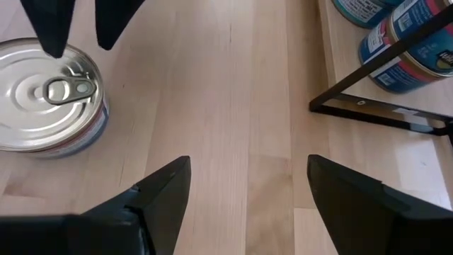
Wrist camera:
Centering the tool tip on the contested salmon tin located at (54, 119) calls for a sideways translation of 0.127 m to the left.
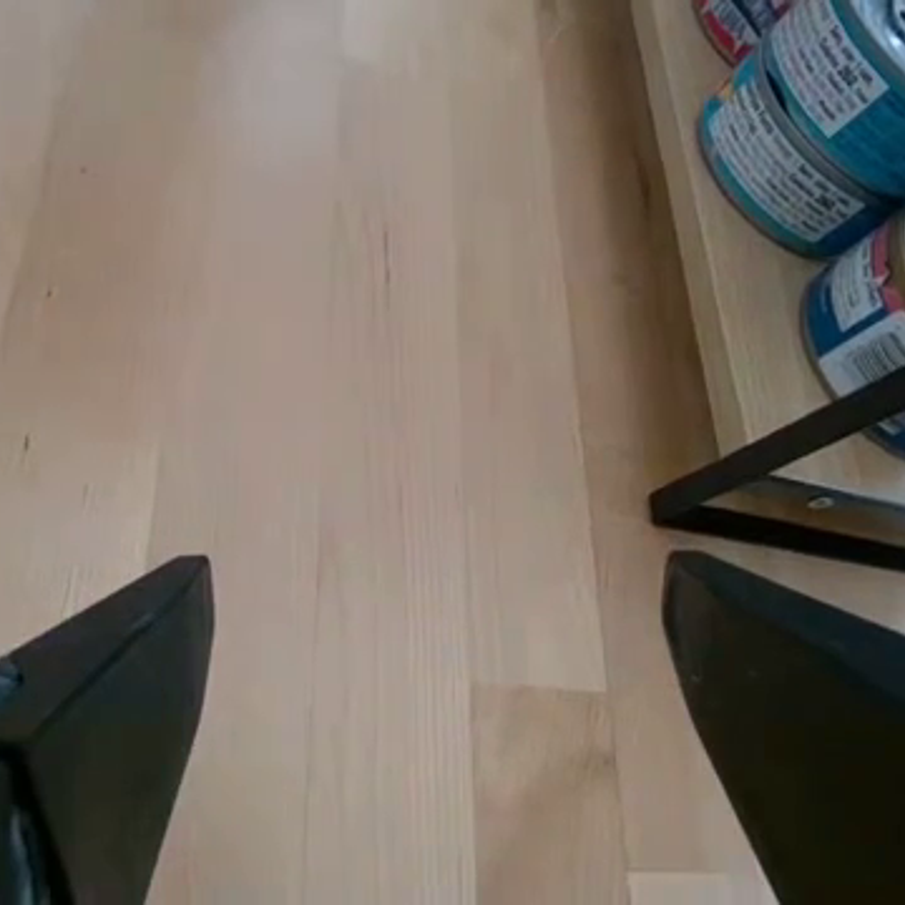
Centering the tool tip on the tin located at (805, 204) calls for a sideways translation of 0.142 m to the right.
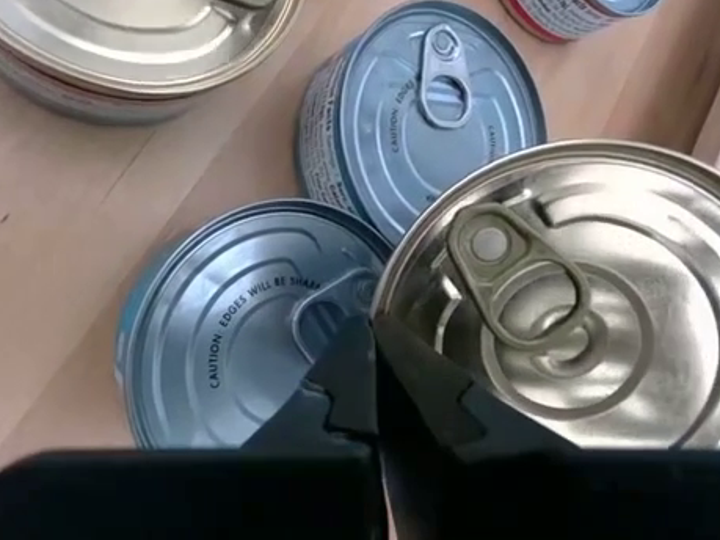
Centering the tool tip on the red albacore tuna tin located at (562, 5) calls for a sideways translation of 0.092 m to the right.
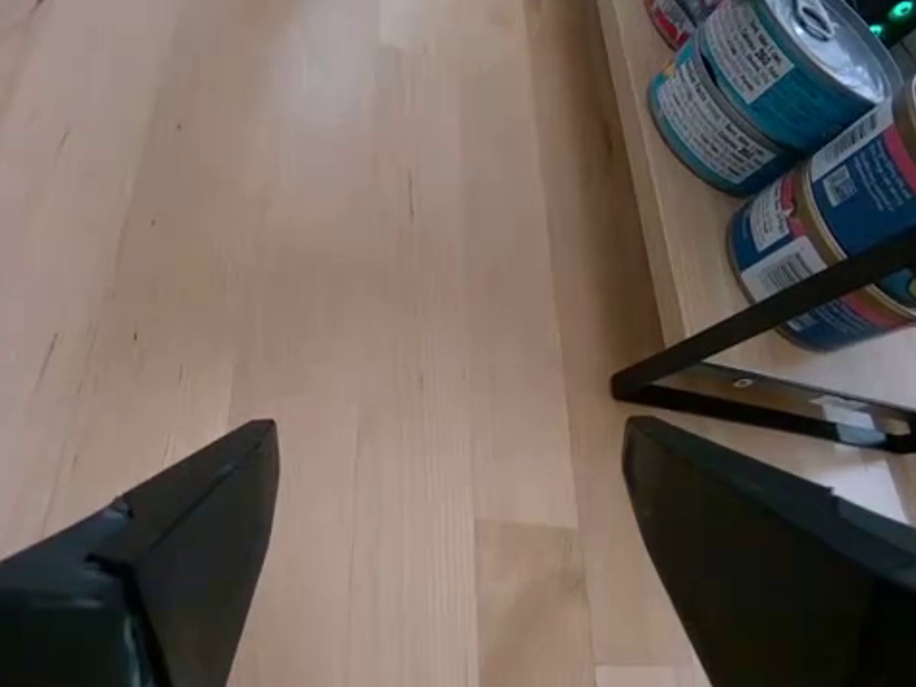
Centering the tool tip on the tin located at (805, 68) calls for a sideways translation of 0.152 m to the right.
